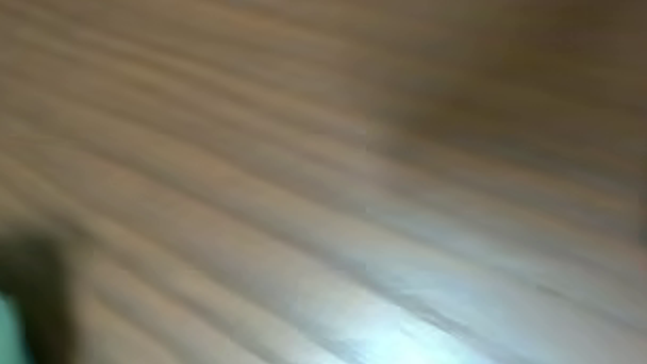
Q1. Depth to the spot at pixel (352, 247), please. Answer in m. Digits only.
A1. 0.146

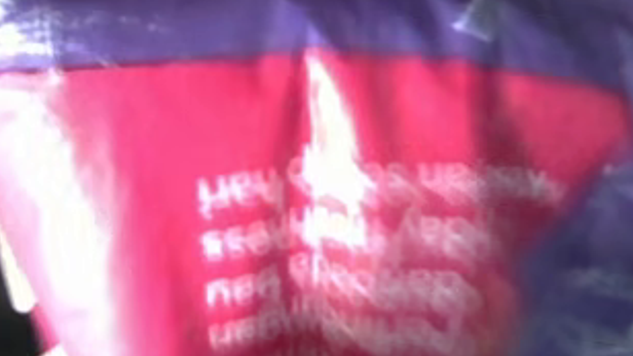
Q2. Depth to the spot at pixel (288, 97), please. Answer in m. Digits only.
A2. 0.062

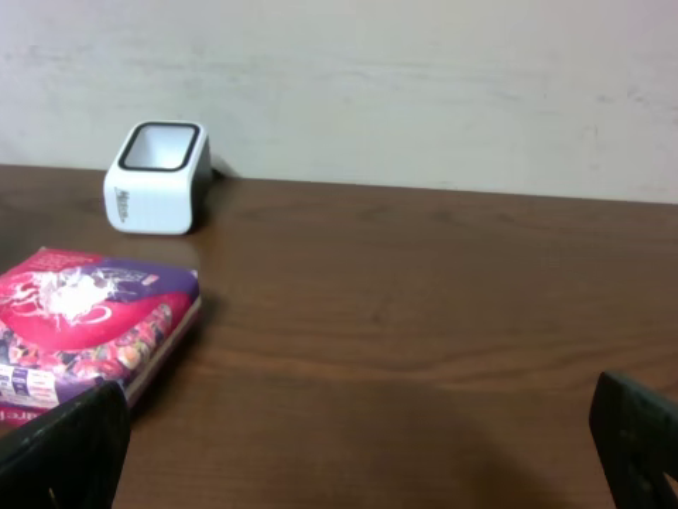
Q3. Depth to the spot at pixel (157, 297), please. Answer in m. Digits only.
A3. 0.308

